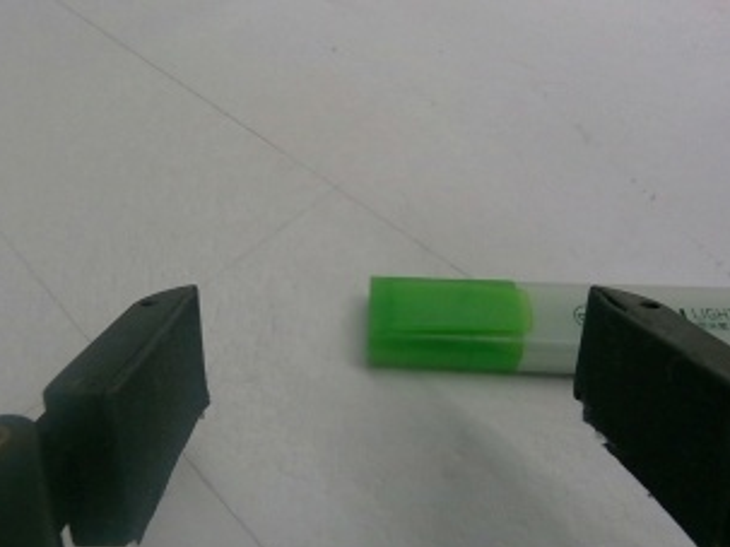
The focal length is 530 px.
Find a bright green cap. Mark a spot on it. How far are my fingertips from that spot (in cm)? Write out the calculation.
Where the fingertips would meet: pixel (385, 319), depth ≈ 11.2 cm
Bright green cap: pixel (449, 324), depth ≈ 13.7 cm
Ahead = object depth − fingertip depth = 13.7 − 11.2 = 2.5 cm
Right of the fingertips ≈ 1.9 cm
Down from the fingertips ≈ 0.3 cm
Distance = √(ahead² + right² + down²) = √(2.5² + 1.9² + 0.3²) = 3.2 cm
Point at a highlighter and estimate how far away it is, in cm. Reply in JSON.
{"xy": [495, 326], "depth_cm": 13.6}
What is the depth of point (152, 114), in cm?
21.1
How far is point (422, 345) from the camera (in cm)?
13.8
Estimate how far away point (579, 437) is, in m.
0.134
